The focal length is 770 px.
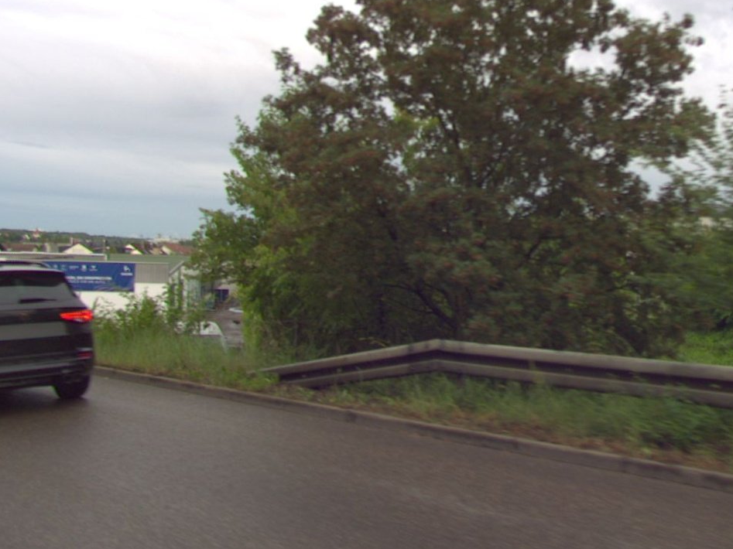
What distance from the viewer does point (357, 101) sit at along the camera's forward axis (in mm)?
10139

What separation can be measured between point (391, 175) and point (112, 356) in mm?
3676

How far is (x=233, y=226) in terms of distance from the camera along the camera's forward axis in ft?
64.7

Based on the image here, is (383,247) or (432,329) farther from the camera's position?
(432,329)

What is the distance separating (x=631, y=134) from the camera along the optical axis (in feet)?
30.3

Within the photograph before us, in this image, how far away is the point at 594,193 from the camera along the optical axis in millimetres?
8412

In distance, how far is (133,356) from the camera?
793 cm

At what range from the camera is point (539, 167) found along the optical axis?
34.7ft

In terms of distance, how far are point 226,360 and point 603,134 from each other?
18.8 ft

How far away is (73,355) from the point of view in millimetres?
7611

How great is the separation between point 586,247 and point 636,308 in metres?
1.27

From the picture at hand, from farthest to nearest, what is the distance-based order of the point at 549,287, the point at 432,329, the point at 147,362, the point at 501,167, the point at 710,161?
the point at 432,329 > the point at 501,167 > the point at 549,287 > the point at 147,362 > the point at 710,161

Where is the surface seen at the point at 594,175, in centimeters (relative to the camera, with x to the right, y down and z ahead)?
(264, -111, 866)

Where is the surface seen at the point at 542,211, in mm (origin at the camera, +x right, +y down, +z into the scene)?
(2306, -804, 9929)

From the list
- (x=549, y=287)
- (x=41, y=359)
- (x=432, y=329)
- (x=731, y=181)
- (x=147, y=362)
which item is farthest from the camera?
(x=432, y=329)

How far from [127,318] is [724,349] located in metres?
5.80

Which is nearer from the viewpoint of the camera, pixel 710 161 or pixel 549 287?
pixel 710 161

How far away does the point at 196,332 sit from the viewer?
12073 mm

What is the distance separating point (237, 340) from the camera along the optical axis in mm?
11342

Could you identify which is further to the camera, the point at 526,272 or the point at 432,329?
the point at 432,329

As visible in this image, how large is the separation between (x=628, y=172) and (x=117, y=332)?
6.39 meters

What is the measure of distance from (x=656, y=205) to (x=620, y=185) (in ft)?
6.96

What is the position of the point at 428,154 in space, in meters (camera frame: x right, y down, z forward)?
(0.83, -1.56, 10.20)
